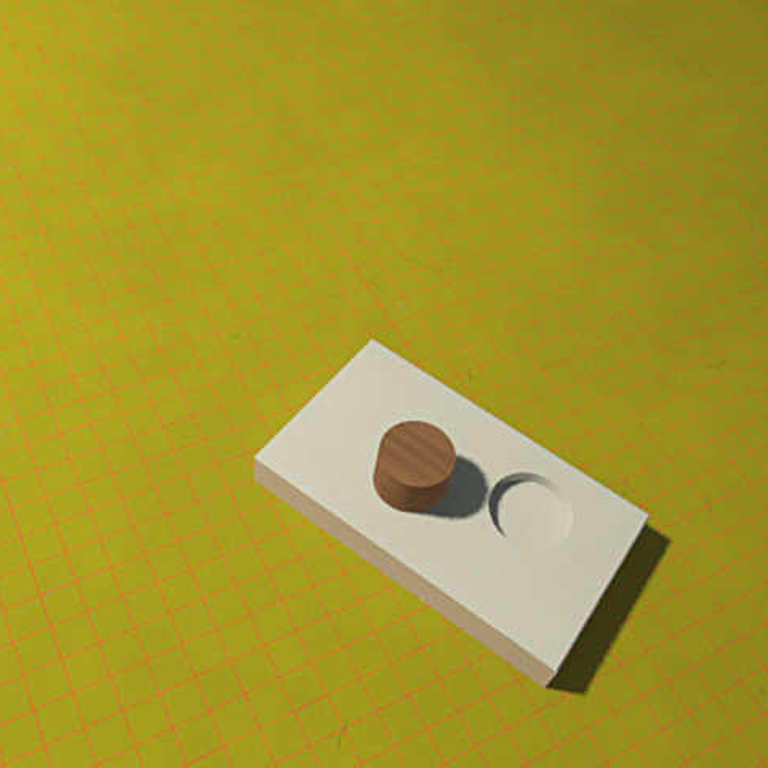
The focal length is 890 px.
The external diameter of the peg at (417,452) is 2.1 centimetres.
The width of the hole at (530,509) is 2.5 centimetres.
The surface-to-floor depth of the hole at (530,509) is 0.4 centimetres.
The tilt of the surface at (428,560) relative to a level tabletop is 0 degrees.
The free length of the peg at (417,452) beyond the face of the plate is 1.5 centimetres.
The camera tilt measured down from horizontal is 53 degrees.
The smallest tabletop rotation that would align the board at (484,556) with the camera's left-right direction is 35 degrees.
